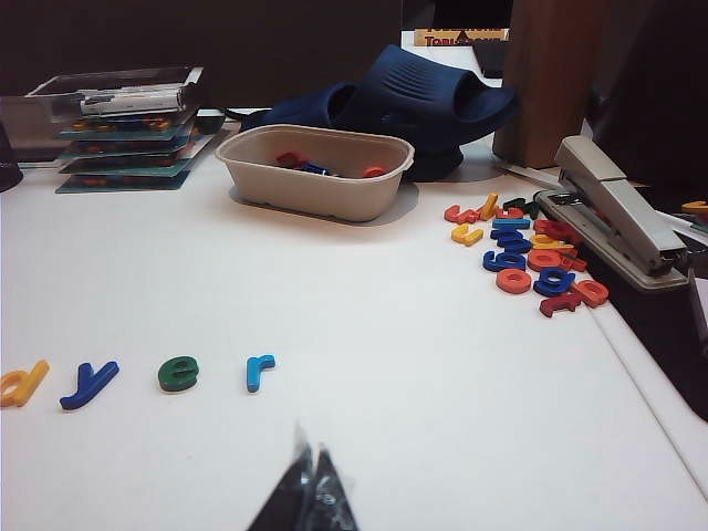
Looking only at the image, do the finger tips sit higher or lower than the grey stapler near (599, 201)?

lower

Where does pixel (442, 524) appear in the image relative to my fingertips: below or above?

below

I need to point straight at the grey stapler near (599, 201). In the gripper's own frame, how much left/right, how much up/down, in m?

right: 0.192 m; down: 0.086 m

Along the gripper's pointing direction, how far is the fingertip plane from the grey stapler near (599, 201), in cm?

30.9 cm

